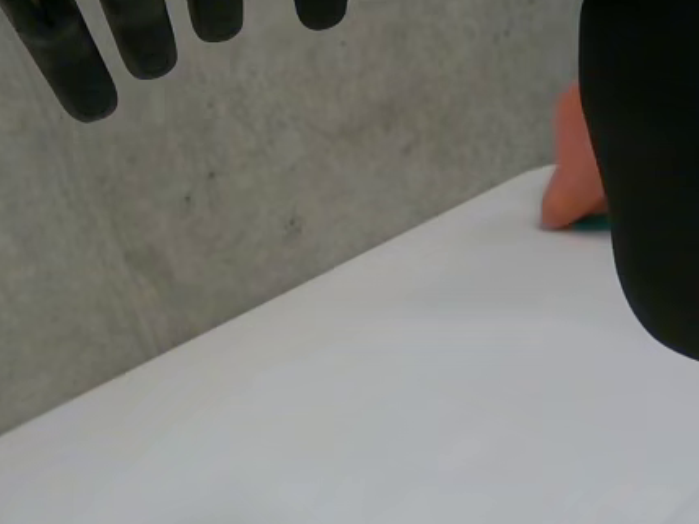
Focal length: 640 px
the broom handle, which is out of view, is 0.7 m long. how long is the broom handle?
0.7 m
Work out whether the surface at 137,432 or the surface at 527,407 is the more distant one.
the surface at 137,432
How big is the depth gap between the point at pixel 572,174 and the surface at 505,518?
roughly 36.9 cm
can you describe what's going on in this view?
a white surface fills the lower part of the view, with a mottled grey concrete-like area above it. dark gripper parts poke in at the top left and along the right side. an orange object with a bit of teal under it is partly hidden behind the dark part on the right.
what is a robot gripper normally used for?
grabbing and holding things
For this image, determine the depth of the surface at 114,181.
roughly 67.4 cm
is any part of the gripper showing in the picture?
yes, it shows at the edges
